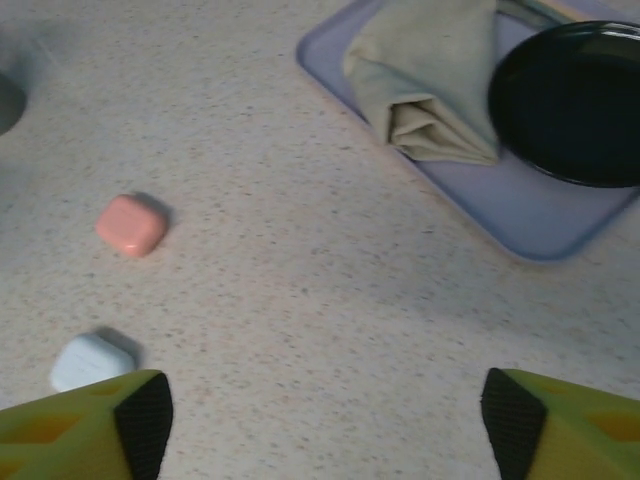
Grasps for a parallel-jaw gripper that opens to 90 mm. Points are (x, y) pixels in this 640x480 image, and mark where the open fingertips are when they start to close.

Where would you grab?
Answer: [[97, 396], [100, 320]]

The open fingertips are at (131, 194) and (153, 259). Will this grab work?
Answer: Yes

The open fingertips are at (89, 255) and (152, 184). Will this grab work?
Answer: Yes

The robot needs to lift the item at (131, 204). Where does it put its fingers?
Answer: [[112, 261], [159, 199]]

